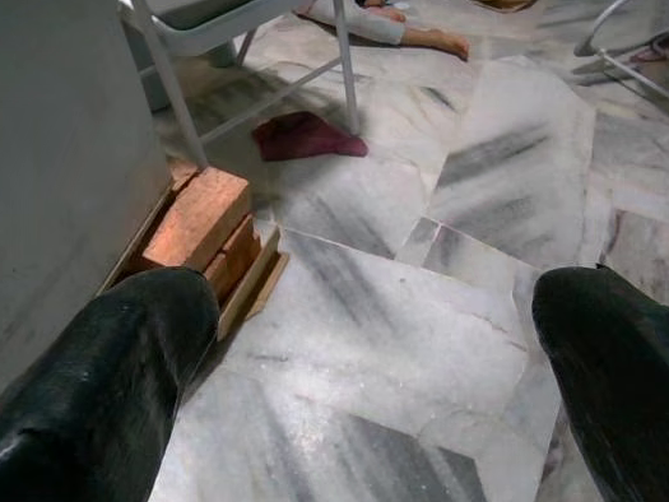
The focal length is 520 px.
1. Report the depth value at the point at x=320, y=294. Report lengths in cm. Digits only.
93.6
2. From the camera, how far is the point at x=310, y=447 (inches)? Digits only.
30.9
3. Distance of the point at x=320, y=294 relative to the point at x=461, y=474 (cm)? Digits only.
37.3
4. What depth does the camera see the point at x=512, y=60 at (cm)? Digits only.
137.5
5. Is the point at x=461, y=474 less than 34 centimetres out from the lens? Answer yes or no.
No
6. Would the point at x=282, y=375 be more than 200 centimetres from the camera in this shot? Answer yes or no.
No
